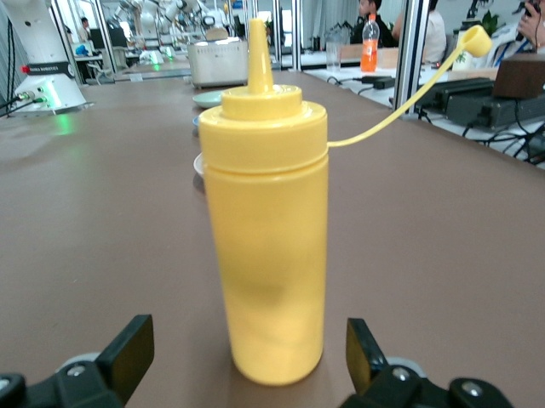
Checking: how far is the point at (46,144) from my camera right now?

roughly 74.1 cm

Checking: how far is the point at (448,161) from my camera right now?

roughly 52.8 cm

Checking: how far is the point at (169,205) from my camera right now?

roughly 43.7 cm

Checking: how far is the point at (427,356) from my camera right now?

roughly 21.8 cm

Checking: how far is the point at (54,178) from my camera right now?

roughly 54.6 cm

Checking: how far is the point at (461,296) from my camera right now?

roughly 26.5 cm

